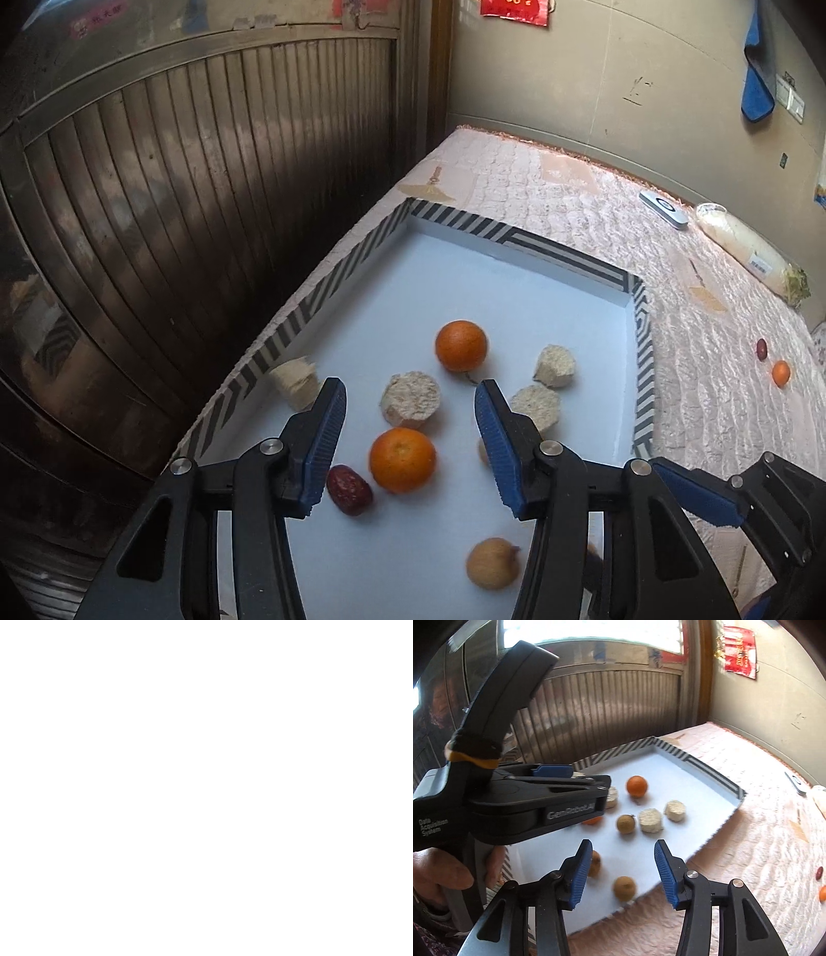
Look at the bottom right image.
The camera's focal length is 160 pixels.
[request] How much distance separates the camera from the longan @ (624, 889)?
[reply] Approximately 13.3 cm
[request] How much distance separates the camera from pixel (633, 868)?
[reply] Approximately 16.5 cm
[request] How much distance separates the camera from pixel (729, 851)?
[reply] Approximately 16.4 cm
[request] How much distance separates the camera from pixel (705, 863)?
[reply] Approximately 16.0 cm
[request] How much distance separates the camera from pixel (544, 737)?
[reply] Approximately 32.5 cm
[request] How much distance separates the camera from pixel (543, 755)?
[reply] Approximately 34.7 cm
